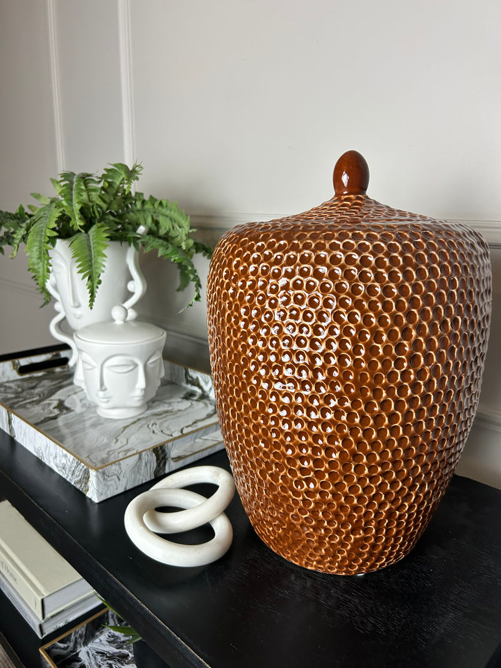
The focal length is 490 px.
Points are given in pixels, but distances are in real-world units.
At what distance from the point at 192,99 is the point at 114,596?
0.93 meters

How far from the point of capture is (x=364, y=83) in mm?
741

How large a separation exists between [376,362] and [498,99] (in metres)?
0.45

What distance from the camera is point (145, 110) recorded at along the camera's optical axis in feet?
3.79

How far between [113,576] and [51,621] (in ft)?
1.67

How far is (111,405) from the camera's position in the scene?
817mm

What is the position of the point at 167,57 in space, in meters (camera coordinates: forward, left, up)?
(1.06, 0.18, 0.60)

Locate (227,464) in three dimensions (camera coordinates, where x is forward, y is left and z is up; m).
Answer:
(0.74, 0.04, -0.20)

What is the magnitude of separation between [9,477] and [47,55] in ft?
4.57

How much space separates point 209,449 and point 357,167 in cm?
48

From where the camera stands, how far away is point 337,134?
79cm

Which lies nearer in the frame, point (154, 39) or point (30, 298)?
point (154, 39)

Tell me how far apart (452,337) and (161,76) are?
0.97 meters

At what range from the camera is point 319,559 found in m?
0.49

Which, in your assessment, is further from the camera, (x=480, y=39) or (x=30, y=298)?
(x=30, y=298)

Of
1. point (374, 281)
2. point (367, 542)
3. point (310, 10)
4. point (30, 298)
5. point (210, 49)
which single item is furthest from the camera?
point (30, 298)

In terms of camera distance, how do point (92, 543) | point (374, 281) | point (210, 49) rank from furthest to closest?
point (210, 49) → point (92, 543) → point (374, 281)

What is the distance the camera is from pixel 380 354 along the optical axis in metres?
0.38

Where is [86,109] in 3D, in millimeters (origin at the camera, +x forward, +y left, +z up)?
(1390, 470, 641)

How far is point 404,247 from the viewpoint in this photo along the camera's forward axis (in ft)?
1.26

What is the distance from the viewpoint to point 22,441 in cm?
80

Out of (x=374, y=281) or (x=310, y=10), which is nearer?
(x=374, y=281)

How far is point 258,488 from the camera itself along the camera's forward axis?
0.49 metres
